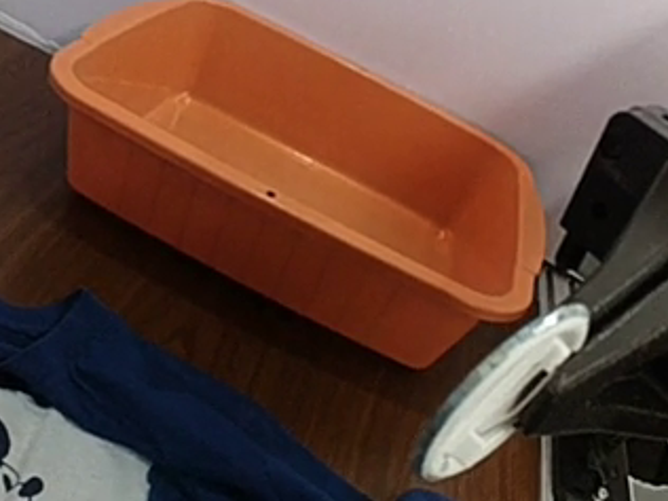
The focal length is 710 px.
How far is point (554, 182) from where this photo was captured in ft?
2.32

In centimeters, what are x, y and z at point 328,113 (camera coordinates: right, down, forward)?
(-0.6, -13.3, 68.2)

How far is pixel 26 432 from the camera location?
0.36 m

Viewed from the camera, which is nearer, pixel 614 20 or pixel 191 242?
pixel 191 242

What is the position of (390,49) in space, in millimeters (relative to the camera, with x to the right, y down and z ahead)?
(53, -195, 671)

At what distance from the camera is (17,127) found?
563 mm

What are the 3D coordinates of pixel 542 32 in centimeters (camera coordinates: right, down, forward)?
(19.5, -20.6, 63.1)

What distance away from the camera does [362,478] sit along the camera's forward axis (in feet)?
1.45

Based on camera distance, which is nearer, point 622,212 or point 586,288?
point 586,288

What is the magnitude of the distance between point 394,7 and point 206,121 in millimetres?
214

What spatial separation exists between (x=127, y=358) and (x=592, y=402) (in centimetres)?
32.2

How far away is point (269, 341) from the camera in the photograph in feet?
1.65

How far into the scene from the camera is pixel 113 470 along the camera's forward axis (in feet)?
1.22

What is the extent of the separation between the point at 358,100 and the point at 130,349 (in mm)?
357

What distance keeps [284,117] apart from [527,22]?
0.831 ft

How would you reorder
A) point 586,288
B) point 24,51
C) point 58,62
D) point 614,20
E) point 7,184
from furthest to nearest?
point 24,51 > point 614,20 > point 7,184 > point 58,62 > point 586,288

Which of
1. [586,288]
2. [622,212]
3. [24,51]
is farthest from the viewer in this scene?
[24,51]

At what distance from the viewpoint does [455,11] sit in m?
0.64

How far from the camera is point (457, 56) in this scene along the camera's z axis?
661 millimetres

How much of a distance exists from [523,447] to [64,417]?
33.2 cm

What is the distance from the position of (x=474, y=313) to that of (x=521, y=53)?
1.026 ft

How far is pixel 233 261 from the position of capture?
19.93 inches
